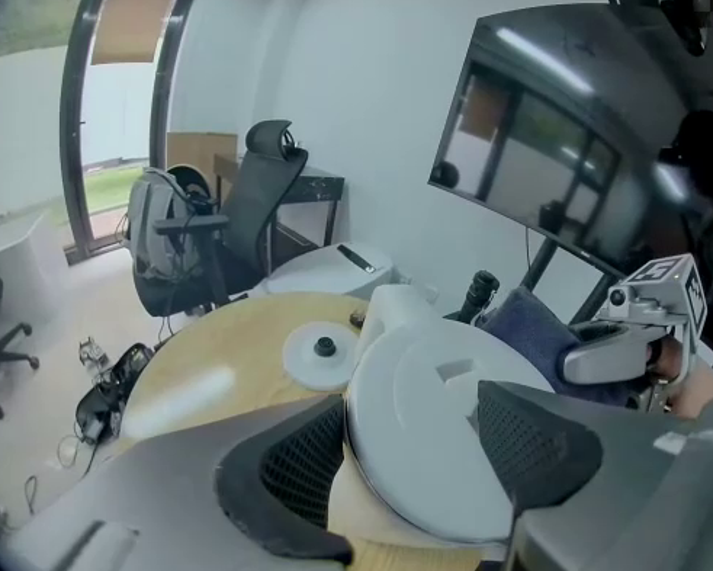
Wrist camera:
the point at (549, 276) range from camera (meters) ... 0.703
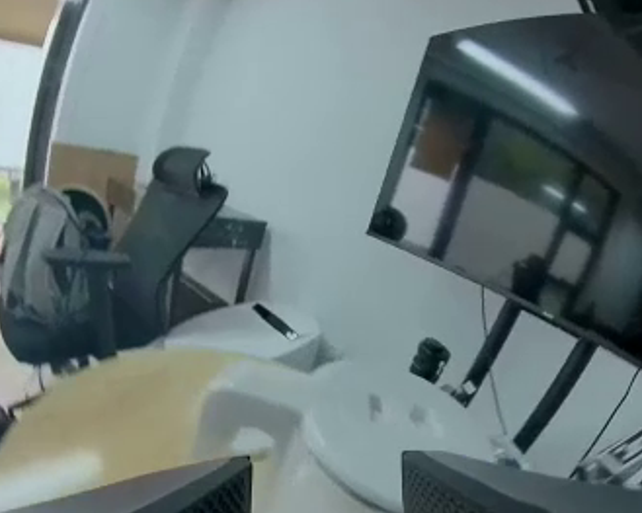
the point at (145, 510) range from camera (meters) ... 0.053
